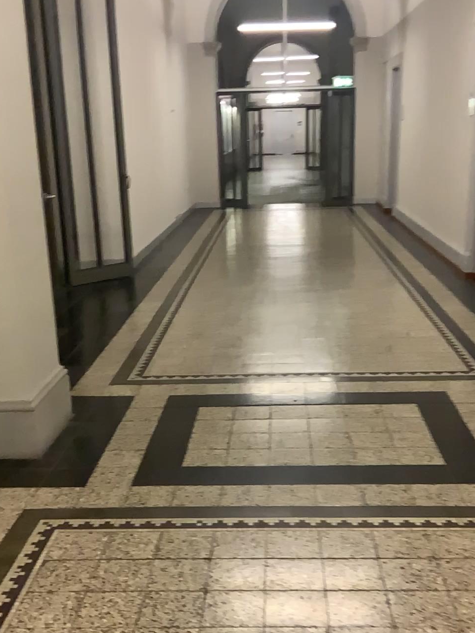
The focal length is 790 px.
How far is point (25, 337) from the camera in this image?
3.88m

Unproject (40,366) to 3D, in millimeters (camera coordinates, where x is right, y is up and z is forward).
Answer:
(-1005, -259, 4057)

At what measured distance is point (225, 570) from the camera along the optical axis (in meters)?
2.74

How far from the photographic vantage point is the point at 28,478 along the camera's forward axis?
3.54 meters

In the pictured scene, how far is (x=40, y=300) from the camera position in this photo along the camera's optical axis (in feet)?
13.2

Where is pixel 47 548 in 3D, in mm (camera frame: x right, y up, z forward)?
(-702, -860, 2916)

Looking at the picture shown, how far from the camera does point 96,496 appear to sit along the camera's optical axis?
10.9ft

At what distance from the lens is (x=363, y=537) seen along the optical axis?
293 centimetres

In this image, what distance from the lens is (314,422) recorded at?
408cm

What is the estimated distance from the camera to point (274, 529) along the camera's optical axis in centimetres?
302

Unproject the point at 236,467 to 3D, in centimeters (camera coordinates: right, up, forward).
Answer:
(0, -69, 358)

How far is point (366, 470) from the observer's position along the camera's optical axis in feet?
11.5
